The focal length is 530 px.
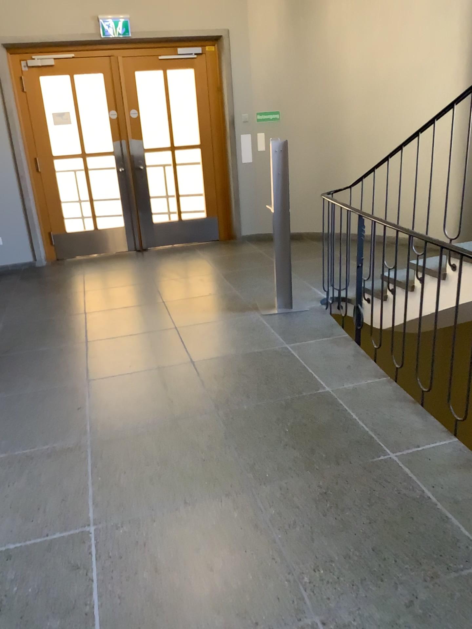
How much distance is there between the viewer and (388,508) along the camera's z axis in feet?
7.05

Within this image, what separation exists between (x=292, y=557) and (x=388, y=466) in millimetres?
694

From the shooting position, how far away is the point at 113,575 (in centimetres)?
191

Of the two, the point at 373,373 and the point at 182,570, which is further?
the point at 373,373

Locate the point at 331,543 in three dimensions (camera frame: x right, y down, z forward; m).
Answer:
(0.37, 0.89, 1.99)

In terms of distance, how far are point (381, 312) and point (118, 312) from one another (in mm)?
2297

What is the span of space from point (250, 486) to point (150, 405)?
37.0 inches

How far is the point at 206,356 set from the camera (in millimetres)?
3629

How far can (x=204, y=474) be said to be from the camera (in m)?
2.43

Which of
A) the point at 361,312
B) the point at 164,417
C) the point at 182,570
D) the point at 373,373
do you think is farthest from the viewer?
the point at 361,312

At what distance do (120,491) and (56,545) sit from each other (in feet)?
1.16

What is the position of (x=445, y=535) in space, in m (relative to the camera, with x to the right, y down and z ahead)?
(0.80, 0.87, 2.01)

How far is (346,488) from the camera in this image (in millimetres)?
2273

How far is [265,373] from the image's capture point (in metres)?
3.34

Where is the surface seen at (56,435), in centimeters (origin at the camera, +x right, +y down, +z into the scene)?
(-95, 68, 280)

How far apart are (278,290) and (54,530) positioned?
2.65 m

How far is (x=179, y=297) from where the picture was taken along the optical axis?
483 cm

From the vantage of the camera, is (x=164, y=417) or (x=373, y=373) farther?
(x=373, y=373)

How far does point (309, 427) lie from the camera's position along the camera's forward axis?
273cm

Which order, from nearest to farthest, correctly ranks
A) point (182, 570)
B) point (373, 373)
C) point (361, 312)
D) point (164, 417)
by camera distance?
1. point (182, 570)
2. point (164, 417)
3. point (373, 373)
4. point (361, 312)

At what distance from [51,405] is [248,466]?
131 centimetres

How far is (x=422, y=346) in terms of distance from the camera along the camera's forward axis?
283 centimetres
